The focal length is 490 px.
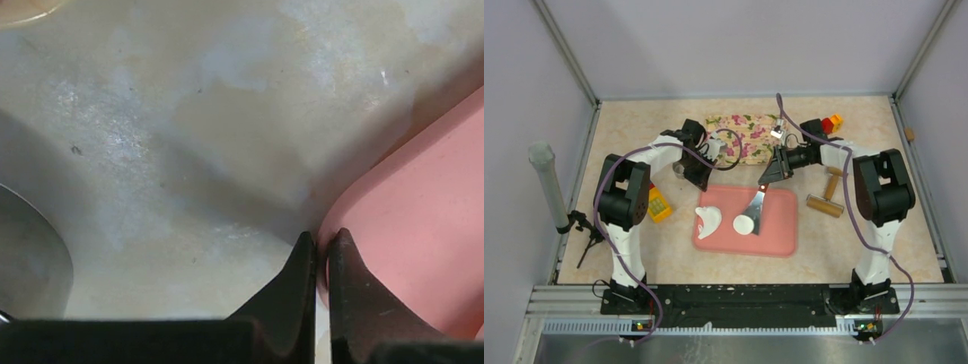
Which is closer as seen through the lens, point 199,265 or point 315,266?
point 315,266

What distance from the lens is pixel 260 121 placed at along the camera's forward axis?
0.421 feet

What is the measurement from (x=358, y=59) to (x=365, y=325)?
0.07m

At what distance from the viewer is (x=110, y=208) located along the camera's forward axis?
139 mm

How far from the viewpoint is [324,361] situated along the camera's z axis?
6.8 centimetres

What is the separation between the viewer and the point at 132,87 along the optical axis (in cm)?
12.1

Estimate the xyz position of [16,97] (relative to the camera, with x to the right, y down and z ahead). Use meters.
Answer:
(-0.051, -0.019, 0.121)

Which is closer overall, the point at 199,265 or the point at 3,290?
the point at 3,290

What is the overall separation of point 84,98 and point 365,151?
0.242ft

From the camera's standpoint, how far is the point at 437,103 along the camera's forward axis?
12.9 cm

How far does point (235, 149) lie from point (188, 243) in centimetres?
3.3

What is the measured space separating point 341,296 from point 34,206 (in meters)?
0.09

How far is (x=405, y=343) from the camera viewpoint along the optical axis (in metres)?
0.03

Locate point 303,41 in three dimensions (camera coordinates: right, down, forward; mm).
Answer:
(15, -34, 118)

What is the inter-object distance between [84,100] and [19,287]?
0.05m

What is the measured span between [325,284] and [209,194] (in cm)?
5.0

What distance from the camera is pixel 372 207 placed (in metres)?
0.14

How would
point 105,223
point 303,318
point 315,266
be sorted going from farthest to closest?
point 105,223 → point 315,266 → point 303,318

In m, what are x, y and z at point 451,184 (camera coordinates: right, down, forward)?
(0.063, 0.001, 0.139)

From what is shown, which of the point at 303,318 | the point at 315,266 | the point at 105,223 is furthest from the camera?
the point at 105,223

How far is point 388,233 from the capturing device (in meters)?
0.15

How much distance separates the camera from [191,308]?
0.16 m

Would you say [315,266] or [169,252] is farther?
[169,252]
